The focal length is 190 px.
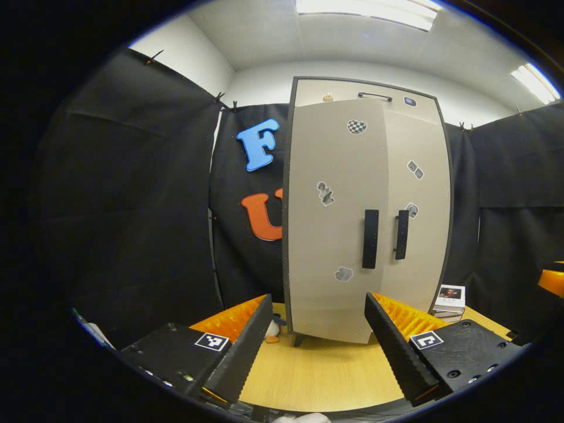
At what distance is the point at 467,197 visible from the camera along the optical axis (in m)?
0.767

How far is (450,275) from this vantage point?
30.47 inches

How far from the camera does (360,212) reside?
389 millimetres

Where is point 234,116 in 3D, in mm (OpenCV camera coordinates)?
(-359, -737, 1122)

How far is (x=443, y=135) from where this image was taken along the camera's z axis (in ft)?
1.194

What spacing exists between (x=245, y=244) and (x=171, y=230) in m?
0.463

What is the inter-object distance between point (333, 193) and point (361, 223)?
101 millimetres

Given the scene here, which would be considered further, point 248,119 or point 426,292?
point 248,119

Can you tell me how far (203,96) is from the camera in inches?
33.28

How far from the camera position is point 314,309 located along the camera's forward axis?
1.473ft

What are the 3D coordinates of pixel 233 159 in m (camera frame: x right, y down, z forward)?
(-0.316, -0.367, 1.125)

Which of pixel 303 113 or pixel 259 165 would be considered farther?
pixel 259 165

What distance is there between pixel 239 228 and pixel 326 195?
0.800m

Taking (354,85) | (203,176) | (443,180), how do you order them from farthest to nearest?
(203,176) > (354,85) > (443,180)

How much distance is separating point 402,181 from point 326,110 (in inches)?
11.27

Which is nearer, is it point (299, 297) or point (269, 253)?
point (299, 297)

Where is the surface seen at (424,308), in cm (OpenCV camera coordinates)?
(43.2, 36.0, 39.1)

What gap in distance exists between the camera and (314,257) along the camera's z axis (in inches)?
17.36

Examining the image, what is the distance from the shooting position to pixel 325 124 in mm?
422

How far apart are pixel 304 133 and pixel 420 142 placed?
12.42 inches

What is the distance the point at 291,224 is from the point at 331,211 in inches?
4.24

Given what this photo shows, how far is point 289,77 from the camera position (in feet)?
4.346

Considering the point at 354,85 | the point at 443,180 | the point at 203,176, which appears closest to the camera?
the point at 443,180
